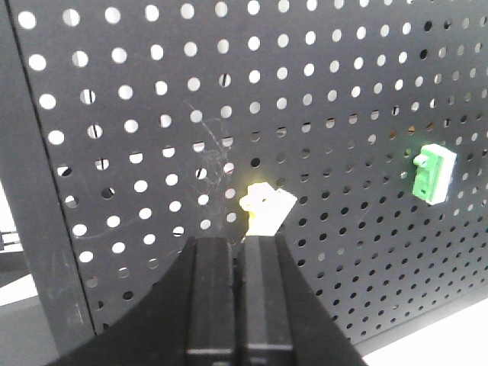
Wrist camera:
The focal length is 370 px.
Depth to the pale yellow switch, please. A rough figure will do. About 21 cm.
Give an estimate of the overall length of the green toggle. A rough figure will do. About 4 cm.
